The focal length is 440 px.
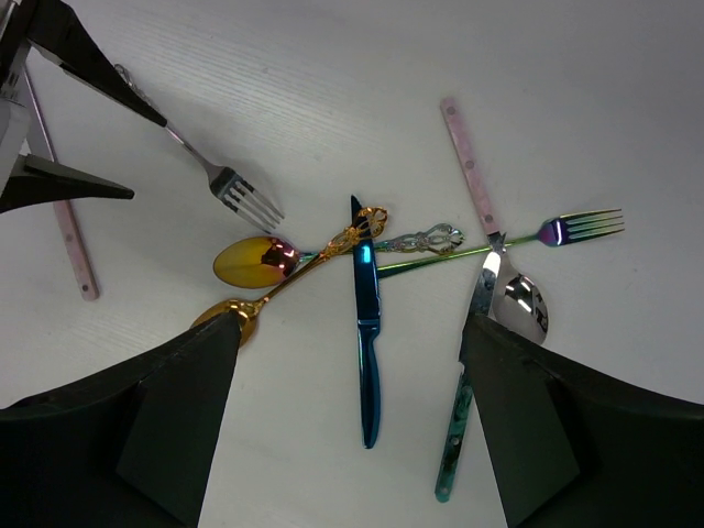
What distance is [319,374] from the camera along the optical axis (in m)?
0.375

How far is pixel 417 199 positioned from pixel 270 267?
0.133m

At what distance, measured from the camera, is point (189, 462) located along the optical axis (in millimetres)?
106

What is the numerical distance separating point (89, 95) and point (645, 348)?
0.518 metres

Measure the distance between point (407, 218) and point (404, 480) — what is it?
228 mm

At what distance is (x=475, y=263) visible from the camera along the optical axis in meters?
0.360

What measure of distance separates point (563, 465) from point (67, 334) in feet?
1.399

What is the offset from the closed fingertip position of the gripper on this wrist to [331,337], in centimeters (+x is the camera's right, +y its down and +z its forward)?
(-1.4, 4.3, 22.3)

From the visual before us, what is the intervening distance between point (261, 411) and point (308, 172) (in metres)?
0.212

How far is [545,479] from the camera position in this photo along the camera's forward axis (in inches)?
3.37

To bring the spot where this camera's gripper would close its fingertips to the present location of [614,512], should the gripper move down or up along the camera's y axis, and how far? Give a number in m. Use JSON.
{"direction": "down", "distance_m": 0.018}

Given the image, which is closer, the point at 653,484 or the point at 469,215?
the point at 653,484

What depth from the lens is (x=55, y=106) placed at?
0.373 meters

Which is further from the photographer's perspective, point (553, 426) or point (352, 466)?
point (352, 466)

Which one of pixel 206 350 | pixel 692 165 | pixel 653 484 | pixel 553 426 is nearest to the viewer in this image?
pixel 653 484

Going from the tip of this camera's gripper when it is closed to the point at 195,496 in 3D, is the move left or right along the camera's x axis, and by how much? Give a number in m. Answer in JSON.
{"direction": "left", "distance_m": 0.039}

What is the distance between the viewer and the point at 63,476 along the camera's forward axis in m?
0.062

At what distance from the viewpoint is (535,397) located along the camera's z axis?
90 millimetres

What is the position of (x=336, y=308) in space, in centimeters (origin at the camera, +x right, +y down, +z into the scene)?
(-1.0, 3.9, 37.0)

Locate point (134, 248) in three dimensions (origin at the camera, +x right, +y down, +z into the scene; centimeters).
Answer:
(-18.7, -1.2, 37.8)

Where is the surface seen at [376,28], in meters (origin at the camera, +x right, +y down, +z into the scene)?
(0.023, -0.192, 0.352)

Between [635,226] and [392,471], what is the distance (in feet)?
0.952

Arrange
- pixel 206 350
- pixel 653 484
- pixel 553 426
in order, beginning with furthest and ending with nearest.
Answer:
pixel 206 350, pixel 553 426, pixel 653 484

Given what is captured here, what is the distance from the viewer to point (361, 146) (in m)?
0.360

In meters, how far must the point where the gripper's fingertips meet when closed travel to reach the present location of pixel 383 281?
0.219

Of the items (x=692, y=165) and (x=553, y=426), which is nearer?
(x=553, y=426)

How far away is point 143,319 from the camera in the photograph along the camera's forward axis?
1.252 ft
